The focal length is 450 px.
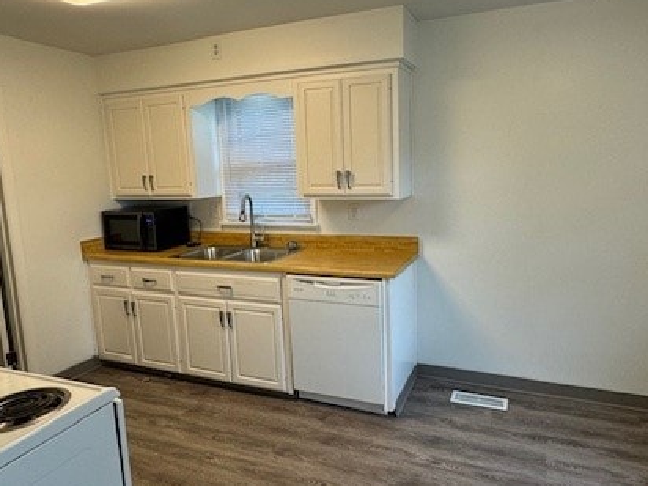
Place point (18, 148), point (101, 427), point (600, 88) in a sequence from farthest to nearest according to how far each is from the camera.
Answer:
point (18, 148) > point (600, 88) > point (101, 427)

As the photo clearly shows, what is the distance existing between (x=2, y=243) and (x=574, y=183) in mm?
3782

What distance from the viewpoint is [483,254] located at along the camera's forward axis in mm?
2947

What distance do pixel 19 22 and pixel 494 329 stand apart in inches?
141

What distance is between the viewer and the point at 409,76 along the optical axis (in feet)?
9.61

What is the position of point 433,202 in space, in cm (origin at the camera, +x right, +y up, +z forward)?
(76, 29, 303)

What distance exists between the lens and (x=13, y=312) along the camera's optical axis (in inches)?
128

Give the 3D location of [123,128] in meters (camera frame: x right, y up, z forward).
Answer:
(-1.58, 0.92, 3.62)

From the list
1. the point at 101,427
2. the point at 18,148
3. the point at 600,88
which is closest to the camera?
the point at 101,427

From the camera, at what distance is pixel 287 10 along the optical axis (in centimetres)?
265

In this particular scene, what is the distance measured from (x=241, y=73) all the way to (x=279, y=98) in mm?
354

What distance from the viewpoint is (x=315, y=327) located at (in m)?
2.83

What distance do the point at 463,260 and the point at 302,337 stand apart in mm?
1195

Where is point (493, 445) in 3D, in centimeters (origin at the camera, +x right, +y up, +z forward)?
(94, -111, 245)

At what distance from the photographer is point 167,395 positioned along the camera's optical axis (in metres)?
3.21

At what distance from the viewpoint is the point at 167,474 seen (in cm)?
238

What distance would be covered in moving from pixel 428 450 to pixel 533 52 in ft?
7.89

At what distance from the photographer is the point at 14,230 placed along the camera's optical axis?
3.16 meters

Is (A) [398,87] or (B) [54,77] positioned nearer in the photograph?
(A) [398,87]

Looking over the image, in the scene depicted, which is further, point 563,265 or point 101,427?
point 563,265

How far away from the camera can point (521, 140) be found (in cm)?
273

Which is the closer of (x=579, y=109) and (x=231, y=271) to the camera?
(x=579, y=109)

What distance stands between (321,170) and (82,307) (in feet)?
7.22
